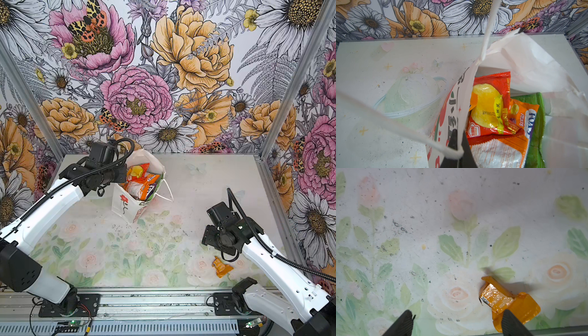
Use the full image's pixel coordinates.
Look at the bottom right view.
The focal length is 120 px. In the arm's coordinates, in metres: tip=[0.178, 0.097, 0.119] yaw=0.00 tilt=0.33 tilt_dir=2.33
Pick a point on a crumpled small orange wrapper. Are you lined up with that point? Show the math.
Crumpled small orange wrapper: at (509, 299)
Going straight down, the gripper lands at: (471, 263)
Offset right in the image: about 0.058 m
Offset up in the image: about -0.040 m
Image right, in the arm's axes = (cos(yaw), sin(yaw)) = (cos(0.00), sin(0.00)) = (1.000, 0.000)
Image up, in the arm's axes = (-sin(yaw), cos(yaw)) = (0.000, 1.000)
Move = offset right * image right + offset up * image up = 0.058 * (1.000, 0.000) + (-0.040) * (0.000, 1.000) = (0.058, -0.040) m
Target = tip + move = (0.178, 0.097) + (0.058, -0.040) = (0.236, 0.057) m
Length of the move = sqrt(0.058^2 + (-0.040)^2) = 0.070 m
Lined up (within 0.02 m)? 0.070 >= 0.02, so no
